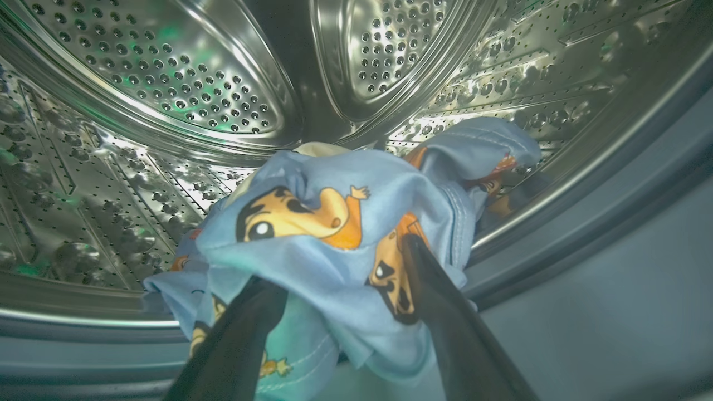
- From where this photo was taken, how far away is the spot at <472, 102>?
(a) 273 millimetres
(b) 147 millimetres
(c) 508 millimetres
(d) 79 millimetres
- a
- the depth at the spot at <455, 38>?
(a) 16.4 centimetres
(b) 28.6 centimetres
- b
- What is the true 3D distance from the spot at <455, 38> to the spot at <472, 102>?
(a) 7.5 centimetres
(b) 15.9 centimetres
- a
